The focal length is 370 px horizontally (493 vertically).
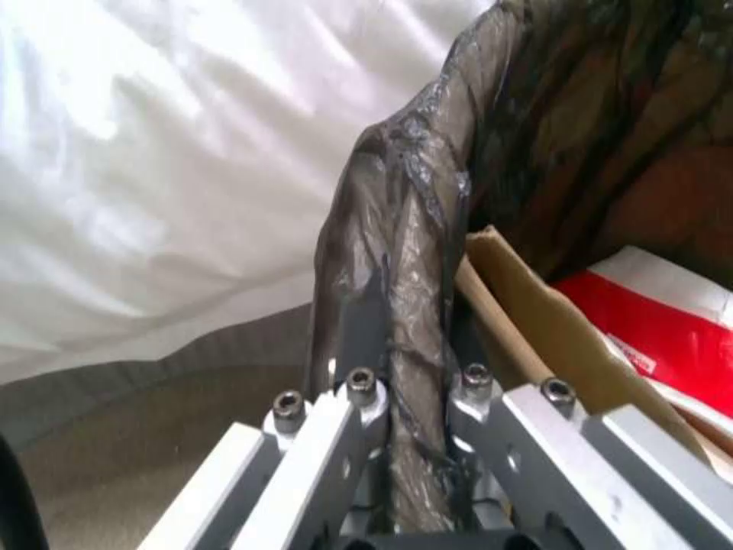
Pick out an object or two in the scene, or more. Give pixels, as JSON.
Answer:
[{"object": "brown paper bag", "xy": [534, 321]}, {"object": "red-and-white packet", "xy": [665, 329]}]

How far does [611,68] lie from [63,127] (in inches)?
12.27

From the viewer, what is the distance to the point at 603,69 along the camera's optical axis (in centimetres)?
15.3

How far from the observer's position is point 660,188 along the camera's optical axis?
0.202 metres

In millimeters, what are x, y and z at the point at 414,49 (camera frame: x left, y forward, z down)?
(-34, 256, -118)

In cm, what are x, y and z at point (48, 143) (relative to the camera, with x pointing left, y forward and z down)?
(20.9, 24.3, -6.6)

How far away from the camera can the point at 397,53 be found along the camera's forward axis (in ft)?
0.835

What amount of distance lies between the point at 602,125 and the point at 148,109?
265 mm

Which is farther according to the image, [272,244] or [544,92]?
[272,244]

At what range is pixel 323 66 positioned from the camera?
0.823ft

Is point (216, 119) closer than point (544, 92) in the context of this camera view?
No

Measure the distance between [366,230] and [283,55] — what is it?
0.527 ft

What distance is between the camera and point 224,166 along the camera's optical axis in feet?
0.864

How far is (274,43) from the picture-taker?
243mm

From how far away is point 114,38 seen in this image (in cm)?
23.1

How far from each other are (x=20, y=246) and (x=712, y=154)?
17.16 inches

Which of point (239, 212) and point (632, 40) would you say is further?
point (239, 212)

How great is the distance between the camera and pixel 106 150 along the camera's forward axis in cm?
24.8
